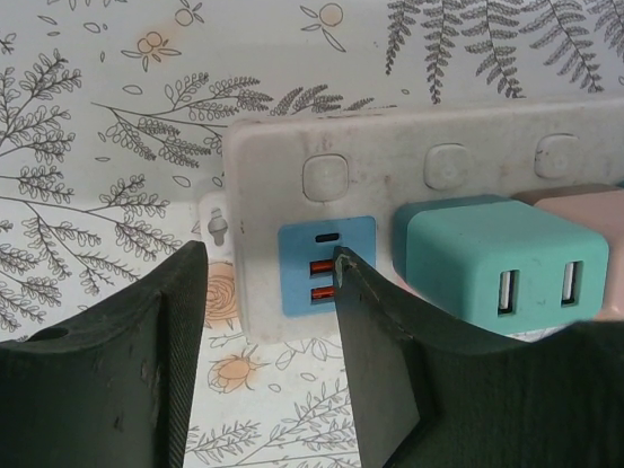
end effector lateral offset to the blue plug (metres; use signs: + is right): 0.014
